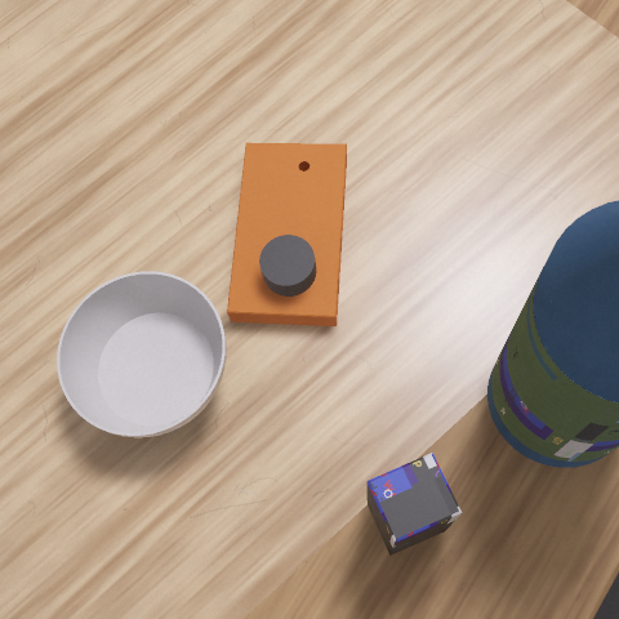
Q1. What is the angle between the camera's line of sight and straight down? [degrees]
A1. 21°

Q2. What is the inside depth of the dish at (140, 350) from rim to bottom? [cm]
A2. 2.6 cm

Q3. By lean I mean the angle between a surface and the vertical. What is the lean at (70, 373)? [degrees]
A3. 12°

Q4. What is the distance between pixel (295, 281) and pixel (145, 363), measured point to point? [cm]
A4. 7.9 cm

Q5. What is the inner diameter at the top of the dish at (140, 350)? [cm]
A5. 7.0 cm

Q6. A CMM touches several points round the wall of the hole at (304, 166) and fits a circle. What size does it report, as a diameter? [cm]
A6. 0.5 cm

